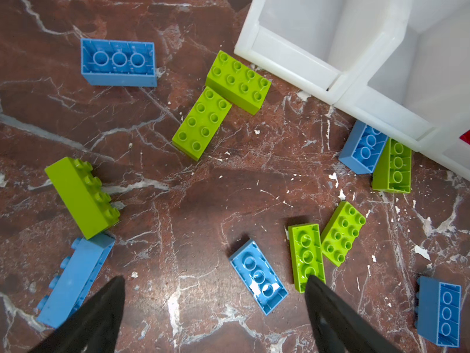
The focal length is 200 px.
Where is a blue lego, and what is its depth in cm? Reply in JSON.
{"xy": [249, 262], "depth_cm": 20.7}
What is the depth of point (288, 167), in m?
0.231
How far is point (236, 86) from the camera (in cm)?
20.6
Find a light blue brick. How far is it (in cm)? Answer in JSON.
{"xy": [365, 145], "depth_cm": 22.9}
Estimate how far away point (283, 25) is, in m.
0.240
